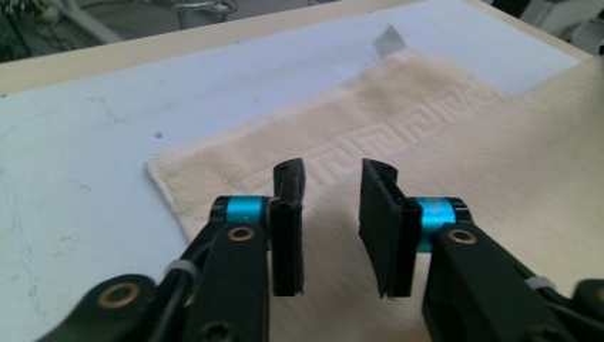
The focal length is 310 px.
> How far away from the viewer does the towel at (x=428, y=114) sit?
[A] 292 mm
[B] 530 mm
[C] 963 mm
[A] 292 mm
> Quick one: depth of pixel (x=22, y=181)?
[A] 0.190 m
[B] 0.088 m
[A] 0.190 m
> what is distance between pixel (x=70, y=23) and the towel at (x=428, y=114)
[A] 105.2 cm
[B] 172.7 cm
[B] 172.7 cm
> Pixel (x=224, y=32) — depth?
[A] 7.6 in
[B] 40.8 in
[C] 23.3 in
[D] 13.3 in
[D] 13.3 in
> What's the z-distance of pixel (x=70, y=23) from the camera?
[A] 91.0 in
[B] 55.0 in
[B] 55.0 in
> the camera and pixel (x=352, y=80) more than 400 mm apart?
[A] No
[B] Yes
[A] No
